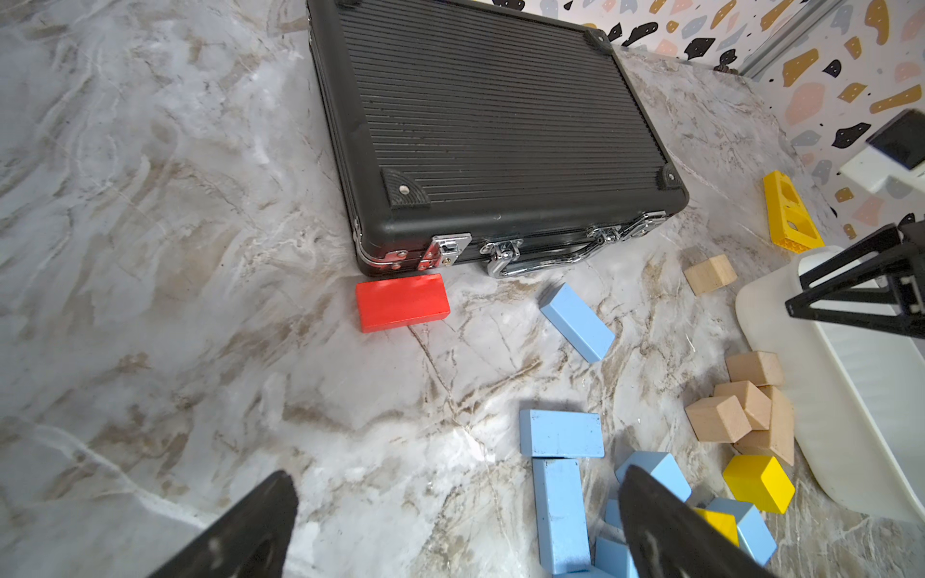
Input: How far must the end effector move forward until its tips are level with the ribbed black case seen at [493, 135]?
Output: 19.5 cm more.
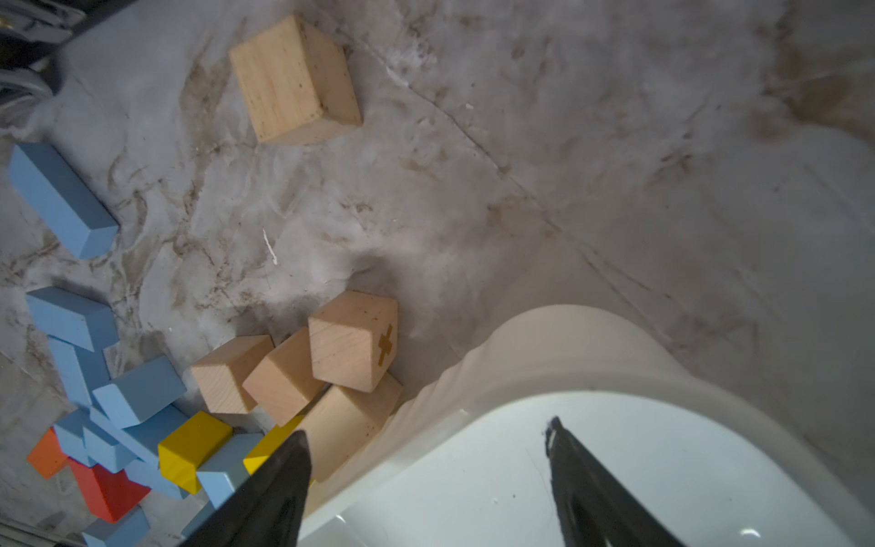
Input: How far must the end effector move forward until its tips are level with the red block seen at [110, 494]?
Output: 8.4 cm more.
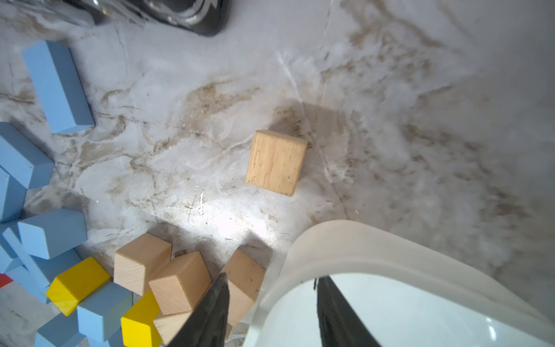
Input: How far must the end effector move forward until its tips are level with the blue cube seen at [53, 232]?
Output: 6.6 cm more.
